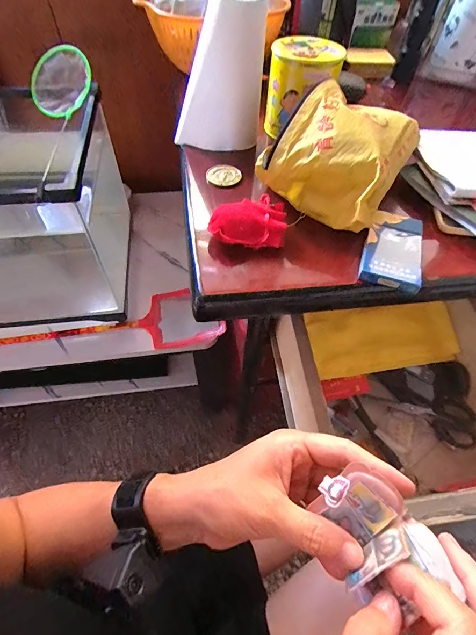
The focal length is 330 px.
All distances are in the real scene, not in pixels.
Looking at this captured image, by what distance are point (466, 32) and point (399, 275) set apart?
0.546 metres

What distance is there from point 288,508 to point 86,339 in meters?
0.557

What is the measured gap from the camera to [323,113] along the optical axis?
330mm

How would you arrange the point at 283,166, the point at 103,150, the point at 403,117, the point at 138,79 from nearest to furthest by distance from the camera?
1. the point at 283,166
2. the point at 403,117
3. the point at 103,150
4. the point at 138,79

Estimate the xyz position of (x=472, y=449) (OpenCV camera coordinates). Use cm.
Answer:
(29.8, 16.8, 42.2)

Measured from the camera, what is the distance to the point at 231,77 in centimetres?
39.1

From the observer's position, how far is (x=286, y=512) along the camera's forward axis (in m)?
0.213

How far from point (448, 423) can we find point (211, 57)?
0.521m

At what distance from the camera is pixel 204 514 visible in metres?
0.229

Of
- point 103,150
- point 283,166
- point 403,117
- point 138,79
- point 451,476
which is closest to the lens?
point 283,166

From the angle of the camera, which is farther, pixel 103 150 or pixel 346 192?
pixel 103 150

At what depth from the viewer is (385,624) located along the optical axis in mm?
172

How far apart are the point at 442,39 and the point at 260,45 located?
43.6 centimetres

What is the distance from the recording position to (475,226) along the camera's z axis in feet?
1.165

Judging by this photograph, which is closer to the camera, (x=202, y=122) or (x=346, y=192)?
(x=346, y=192)

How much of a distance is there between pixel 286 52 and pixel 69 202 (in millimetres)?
326

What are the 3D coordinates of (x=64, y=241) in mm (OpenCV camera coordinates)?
(-338, -149, 649)

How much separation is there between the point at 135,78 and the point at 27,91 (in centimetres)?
42.0

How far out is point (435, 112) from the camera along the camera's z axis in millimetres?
657

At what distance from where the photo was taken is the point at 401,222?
1.182 feet

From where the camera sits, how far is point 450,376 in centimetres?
46.5

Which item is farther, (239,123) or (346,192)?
(239,123)

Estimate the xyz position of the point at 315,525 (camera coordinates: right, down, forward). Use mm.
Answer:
(48, 130, 208)
